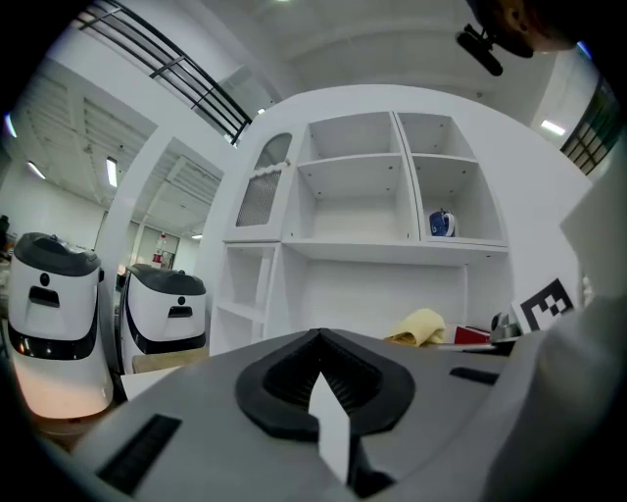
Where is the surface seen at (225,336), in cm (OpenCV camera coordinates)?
(-38.9, 35.5, 52.4)

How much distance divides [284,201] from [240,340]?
655 millimetres

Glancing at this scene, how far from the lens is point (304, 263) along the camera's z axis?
63.4 centimetres

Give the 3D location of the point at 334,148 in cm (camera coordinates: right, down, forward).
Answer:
(9.8, -58.3, 71.2)

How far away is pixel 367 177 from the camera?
535 millimetres

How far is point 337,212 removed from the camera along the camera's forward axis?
0.69 metres

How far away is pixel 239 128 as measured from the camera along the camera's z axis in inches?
70.36

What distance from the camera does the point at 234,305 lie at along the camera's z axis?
53.1 cm

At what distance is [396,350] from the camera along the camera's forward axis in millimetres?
71

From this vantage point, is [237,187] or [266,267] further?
[237,187]

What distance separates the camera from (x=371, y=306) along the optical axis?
55.5cm

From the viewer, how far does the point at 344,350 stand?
7.6 cm

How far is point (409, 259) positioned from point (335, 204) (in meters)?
0.43

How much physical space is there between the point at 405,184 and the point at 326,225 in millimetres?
383

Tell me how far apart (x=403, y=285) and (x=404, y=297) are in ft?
0.15

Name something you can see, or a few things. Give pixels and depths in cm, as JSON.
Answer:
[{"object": "cloth", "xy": [418, 326], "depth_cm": 13.2}]

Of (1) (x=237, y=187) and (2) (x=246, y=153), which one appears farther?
(2) (x=246, y=153)

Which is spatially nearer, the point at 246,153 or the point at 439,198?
the point at 439,198
